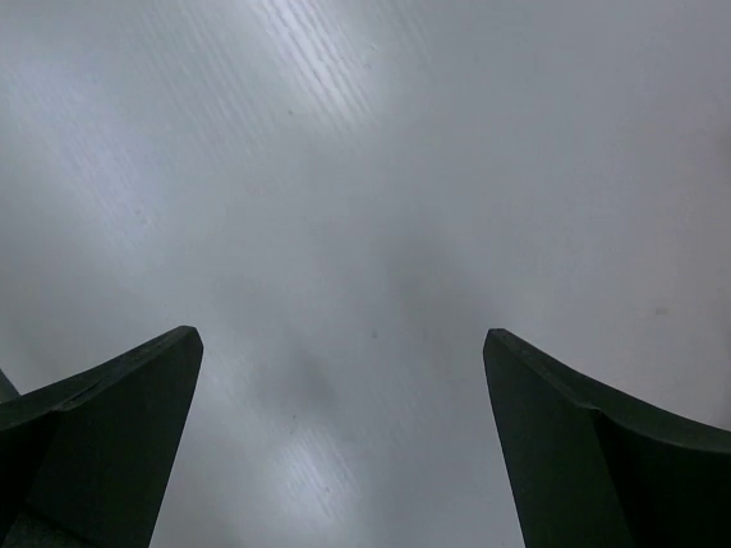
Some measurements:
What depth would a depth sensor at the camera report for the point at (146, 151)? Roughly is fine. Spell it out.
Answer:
Twenty-six centimetres.
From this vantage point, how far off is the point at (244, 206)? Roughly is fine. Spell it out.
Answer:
Twenty-six centimetres.
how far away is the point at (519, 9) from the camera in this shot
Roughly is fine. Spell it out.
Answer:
Twenty-five centimetres.
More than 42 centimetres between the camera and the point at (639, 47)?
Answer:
No.
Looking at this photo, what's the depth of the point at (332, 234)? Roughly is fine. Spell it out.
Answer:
Twenty-seven centimetres.
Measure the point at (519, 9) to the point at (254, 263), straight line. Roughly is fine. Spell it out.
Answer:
Nineteen centimetres.
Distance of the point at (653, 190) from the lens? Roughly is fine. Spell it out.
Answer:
Twenty-seven centimetres.
